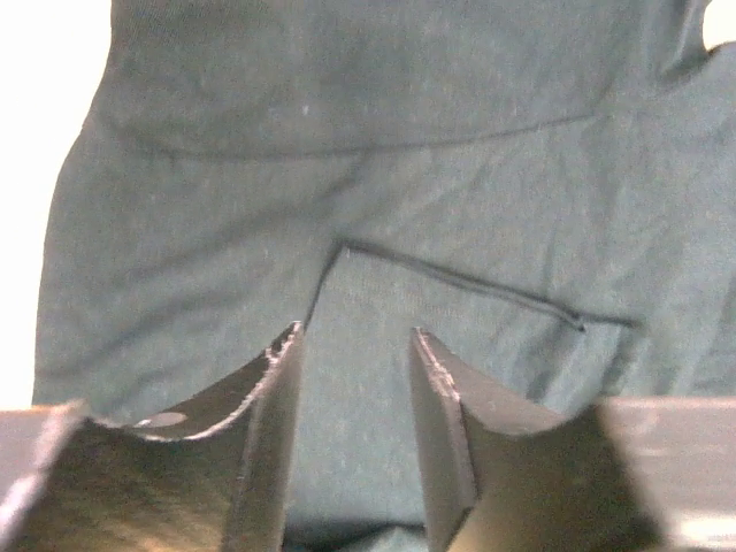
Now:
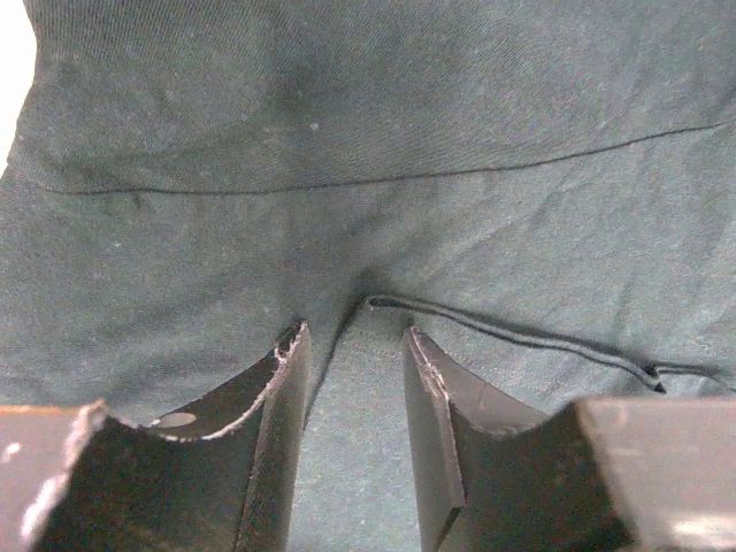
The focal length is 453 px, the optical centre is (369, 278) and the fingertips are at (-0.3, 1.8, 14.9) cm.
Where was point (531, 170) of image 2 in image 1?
[466, 146]
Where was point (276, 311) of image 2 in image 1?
[273, 255]
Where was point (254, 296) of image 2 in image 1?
[257, 242]
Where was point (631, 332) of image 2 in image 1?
[557, 285]
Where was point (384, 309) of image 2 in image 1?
[358, 257]
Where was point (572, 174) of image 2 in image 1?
[497, 150]
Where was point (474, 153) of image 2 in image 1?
[423, 131]
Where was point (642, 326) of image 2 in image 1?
[565, 279]
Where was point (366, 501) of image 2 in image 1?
[345, 442]
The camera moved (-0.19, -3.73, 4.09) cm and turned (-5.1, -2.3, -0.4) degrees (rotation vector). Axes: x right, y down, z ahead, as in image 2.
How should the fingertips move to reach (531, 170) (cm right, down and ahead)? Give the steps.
In image 1: (466, 146)
Lens distortion: small
Without the rotation = (466, 146) rotated by (5.1, 2.3, 0.4) degrees = (490, 100)
Shift in y = 100 - 170 = -70 px
Pixels from centre = 100 - 278 = -178 px
Depth = (focal length * move down - pixels from centre * move ahead) / shift = (453 * (-3.73) - (-178) * 4.09) / (-70) = (-1689.69 - (-728.02)) / (-70) = -961.67 / (-70) = 13.7 cm
Right of the camera = (x - centre x) * depth / focal length = (531 - 369) * 13.7 / 453 = 4.9 cm
Down from the camera = (y - centre y) * depth / focal length = (170 - 278) * 13.7 / 453 = -3.3 cm
From the fingertips = (right, down, depth) - fingertips = (4.9, -3.3, 13.7) - (-0.3, 1.8, 14.9) = (5.2, -5.1, -1.2) cm
Between the fingers? no
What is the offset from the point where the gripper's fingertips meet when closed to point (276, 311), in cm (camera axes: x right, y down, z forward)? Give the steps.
In image 1: (273, 255)
Lens distortion: small
Without the rotation = (273, 255) rotated by (5.1, 2.3, 0.4) degrees = (291, 214)
Shift in y = 214 - 311 = -97 px
Pixels from centre = 214 - 278 = -64 px
Depth = (focal length * move down - pixels from centre * move ahead) / shift = (453 * (-3.73) - (-64) * 4.09) / (-97) = (-1689.69 - (-261.76)) / (-97) = -1427.93 / (-97) = 14.7 cm
Right of the camera = (x - centre x) * depth / focal length = (276 - 369) * 14.7 / 453 = -3.0 cm
Down from the camera = (y - centre y) * depth / focal length = (311 - 278) * 14.7 / 453 = 1.1 cm
From the fingertips = (right, down, depth) - fingertips = (-3.0, 1.1, 14.7) - (-0.3, 1.8, 14.9) = (-2.7, -0.7, -0.2) cm
Between the fingers? maybe
